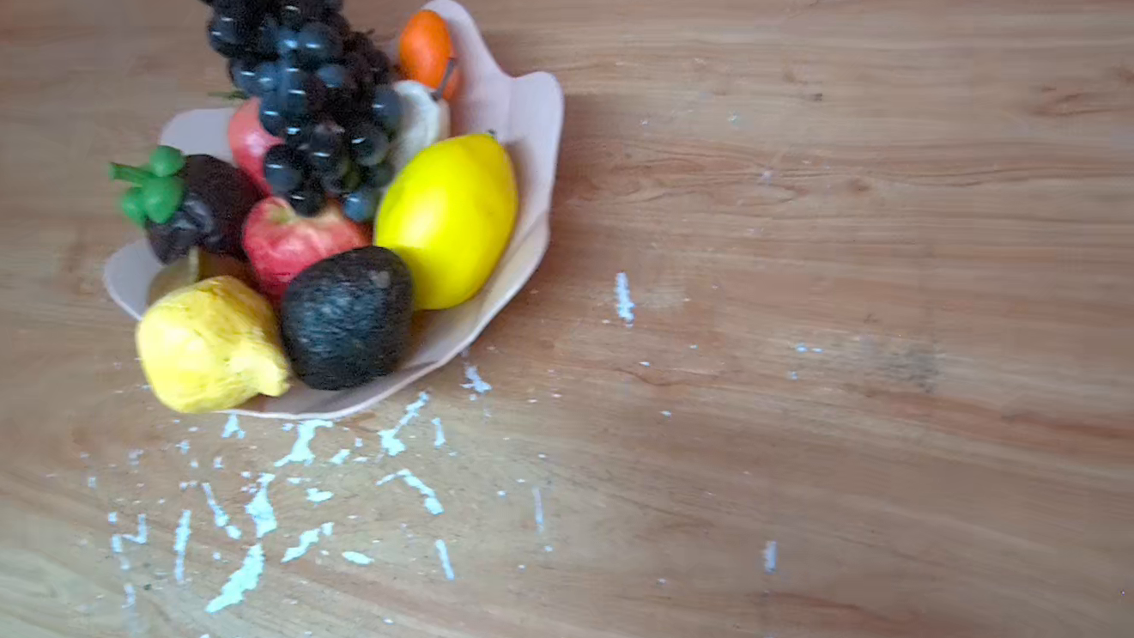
Operator: Is the dark avocado narrow enough for a 10 cm grip?
Options: No | Yes
Robot: Yes
Operator: Someone wants to drag the fruit bowl at pixel (539, 121) to the dark avocado. Do they drag it right or left in the picture?
Options: right | left
Robot: left
Operator: Judging by the photo, is the fruit bowl at pixel (539, 121) more to the left or more to the right than the red apple?
Options: right | left
Robot: right
Operator: The yellow pear-like fruit at pixel (209, 344): which way does the fruit bowl at pixel (539, 121) have to move to get there, right or left?
Options: left | right
Robot: left
Operator: Could you check if the yellow lemon is to the left or right of the yellow pear-like fruit at pixel (209, 344) in this image?
Options: left | right
Robot: right
